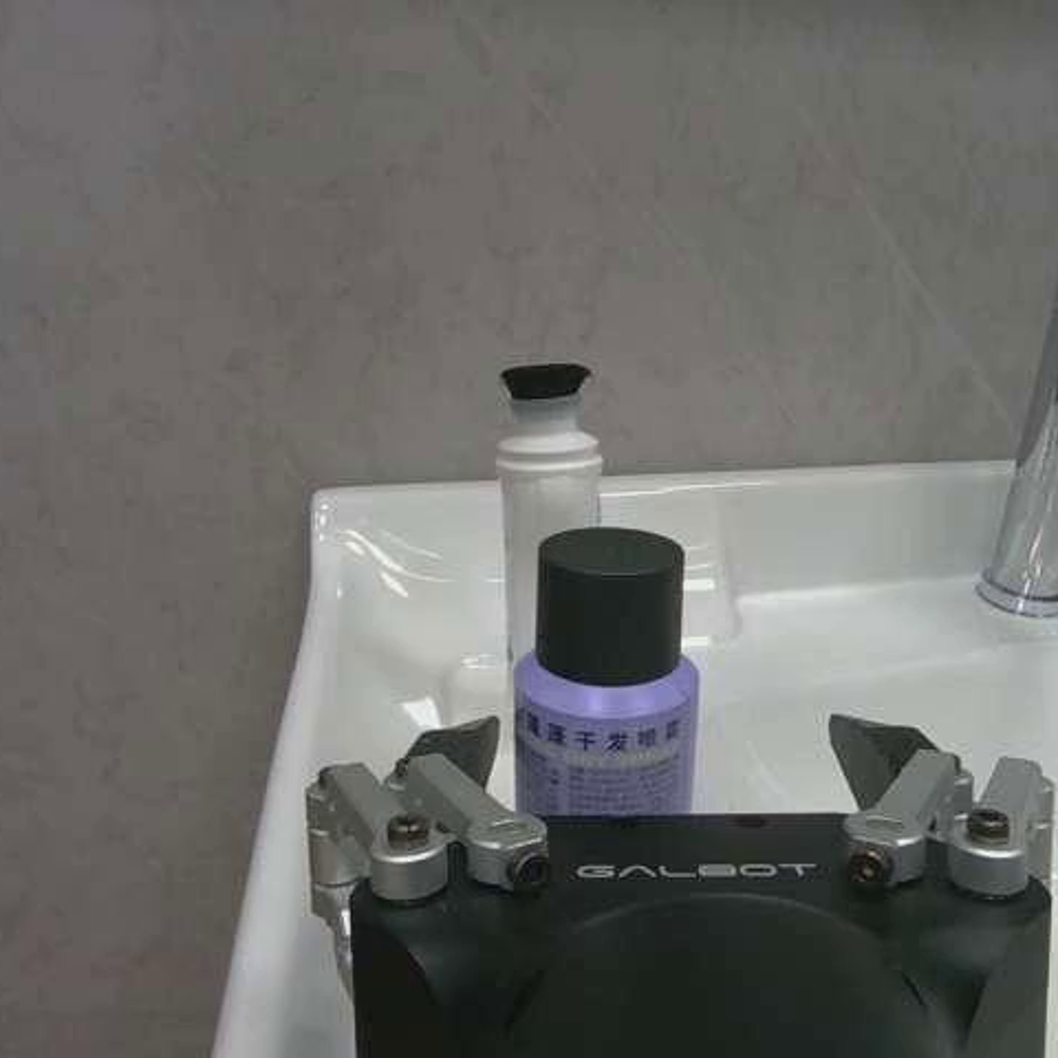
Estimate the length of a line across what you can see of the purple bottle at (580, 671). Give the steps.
Physical size: about 4.2 cm
Endpoints: (516, 671), (695, 671)
Apparent size = 695 - 516 = 179 px
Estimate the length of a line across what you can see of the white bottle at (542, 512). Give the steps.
Physical size: about 3.5 cm
Endpoints: (504, 515), (598, 510)
Apparent size = sqrt((598 - 504)^2 + (515 - 510)^2) = 94 px
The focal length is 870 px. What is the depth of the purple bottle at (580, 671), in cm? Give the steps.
Distance from the camera = focal length * physical size / apparent size = 870 * 4.2 / 179 = 20.4 cm
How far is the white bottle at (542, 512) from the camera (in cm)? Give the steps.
Distance from the camera = focal length * physical size / apparent size = 870 * 3.5 / 94 = 32.4 cm
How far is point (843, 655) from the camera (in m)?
0.446
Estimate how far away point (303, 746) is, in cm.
26.2
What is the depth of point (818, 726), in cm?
41.4
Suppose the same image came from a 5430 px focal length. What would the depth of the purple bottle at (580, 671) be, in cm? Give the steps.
Distance from the camera = focal length * physical size / apparent size = 5430 * 4.2 / 179 = 127.4 cm
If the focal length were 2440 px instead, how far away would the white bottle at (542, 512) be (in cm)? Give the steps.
Distance from the camera = focal length * physical size / apparent size = 2440 * 3.5 / 94 = 90.9 cm
